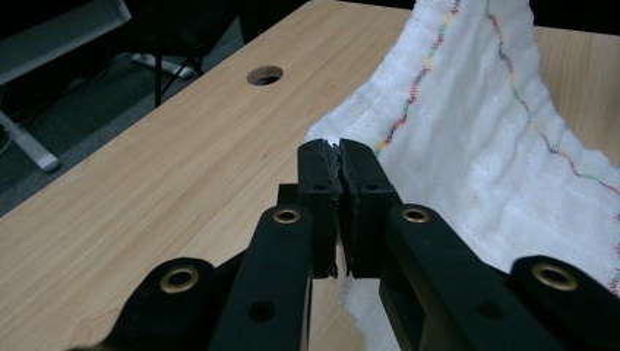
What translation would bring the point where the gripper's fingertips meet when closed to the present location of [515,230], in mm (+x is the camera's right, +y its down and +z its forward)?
(137, 37, 113)

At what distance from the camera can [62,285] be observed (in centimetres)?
24.8

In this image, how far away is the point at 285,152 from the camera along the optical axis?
0.32 m

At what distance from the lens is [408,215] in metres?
0.08

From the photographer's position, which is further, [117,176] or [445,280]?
[117,176]

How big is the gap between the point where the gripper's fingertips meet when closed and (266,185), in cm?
18.9

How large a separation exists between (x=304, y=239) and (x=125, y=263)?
0.801 ft

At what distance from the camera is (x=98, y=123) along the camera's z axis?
5.117ft

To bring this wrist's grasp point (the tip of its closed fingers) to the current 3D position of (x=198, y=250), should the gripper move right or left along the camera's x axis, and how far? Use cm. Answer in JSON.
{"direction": "left", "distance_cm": 10.0}

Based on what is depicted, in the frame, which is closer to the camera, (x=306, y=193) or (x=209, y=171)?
(x=306, y=193)

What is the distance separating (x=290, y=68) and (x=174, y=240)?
0.28 metres

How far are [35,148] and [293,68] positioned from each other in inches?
61.10

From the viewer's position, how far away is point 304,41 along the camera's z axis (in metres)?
0.48

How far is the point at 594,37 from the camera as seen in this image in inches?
15.82

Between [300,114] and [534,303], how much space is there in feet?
1.05

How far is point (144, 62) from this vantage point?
1906mm

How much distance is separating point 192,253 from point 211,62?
70.35 inches

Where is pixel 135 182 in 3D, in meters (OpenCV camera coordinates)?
(-0.175, 0.006, 0.317)

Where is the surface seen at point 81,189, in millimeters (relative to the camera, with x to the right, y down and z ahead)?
(-231, 14, 318)

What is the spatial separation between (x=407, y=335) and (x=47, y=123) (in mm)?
2079

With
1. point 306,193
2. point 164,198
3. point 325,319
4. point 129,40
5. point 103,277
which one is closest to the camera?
point 306,193

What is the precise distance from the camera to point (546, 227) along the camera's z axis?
22.6 centimetres

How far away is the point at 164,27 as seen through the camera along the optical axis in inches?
41.71

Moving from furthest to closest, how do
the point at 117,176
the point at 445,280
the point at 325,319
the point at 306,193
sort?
the point at 117,176 → the point at 325,319 → the point at 306,193 → the point at 445,280

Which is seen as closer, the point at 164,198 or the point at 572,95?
the point at 164,198

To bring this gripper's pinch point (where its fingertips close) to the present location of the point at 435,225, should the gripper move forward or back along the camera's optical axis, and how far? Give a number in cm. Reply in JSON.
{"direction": "back", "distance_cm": 3.9}

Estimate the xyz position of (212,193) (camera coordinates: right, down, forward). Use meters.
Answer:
(-0.090, 0.017, 0.294)
